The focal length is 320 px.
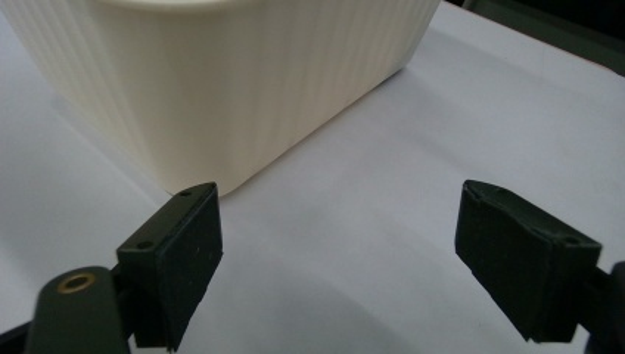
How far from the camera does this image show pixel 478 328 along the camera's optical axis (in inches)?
5.20

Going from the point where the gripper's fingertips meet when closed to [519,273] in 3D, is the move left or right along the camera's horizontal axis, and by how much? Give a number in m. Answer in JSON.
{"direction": "right", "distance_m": 0.037}

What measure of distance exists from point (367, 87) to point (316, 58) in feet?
0.286

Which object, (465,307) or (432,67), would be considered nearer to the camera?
(465,307)

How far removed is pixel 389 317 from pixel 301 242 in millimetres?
48

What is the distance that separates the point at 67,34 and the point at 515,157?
243mm

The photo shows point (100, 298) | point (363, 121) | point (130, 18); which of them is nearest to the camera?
point (100, 298)

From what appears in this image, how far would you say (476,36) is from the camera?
1.088 feet

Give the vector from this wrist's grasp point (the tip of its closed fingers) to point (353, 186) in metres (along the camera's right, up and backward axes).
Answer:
(0.013, 0.001, -0.058)

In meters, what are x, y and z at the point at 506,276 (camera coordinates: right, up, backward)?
(0.046, -0.023, -0.075)

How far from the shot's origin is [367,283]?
5.37 inches

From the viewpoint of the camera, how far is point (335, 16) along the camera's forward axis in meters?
0.127

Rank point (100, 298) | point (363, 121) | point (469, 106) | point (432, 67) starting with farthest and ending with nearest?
1. point (432, 67)
2. point (469, 106)
3. point (363, 121)
4. point (100, 298)

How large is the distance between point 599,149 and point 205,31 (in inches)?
11.17

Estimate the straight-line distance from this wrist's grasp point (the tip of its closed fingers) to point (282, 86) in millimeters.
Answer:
49

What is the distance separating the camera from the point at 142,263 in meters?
0.061

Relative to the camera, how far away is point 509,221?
7.3 cm

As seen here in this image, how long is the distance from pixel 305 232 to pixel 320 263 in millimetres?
16

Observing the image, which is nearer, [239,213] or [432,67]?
[239,213]

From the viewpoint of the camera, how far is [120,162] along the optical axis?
0.153 metres

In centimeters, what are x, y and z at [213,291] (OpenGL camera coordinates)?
(-3.8, -4.4, -12.3)

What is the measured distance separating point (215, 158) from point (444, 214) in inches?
4.70

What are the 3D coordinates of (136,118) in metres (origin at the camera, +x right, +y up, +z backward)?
(-0.060, 0.020, -0.108)

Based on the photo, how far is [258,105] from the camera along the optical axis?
121 millimetres

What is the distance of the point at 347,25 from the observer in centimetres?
13.9

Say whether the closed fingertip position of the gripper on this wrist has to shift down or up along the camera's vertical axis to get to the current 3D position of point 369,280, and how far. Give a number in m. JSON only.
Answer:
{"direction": "down", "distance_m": 0.038}

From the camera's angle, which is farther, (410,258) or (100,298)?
(410,258)
